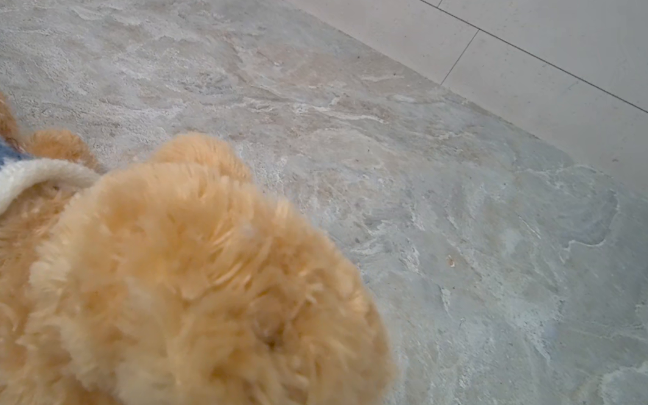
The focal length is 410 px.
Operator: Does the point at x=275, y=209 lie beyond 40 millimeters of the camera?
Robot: Yep.
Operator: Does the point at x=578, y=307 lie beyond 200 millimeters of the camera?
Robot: Yep.
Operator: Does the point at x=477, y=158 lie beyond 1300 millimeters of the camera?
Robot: Nope.
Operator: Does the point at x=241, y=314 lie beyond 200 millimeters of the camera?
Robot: Nope.
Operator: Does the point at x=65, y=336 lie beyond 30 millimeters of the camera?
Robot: Yep.
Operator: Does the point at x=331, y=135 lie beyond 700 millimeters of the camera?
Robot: Nope.
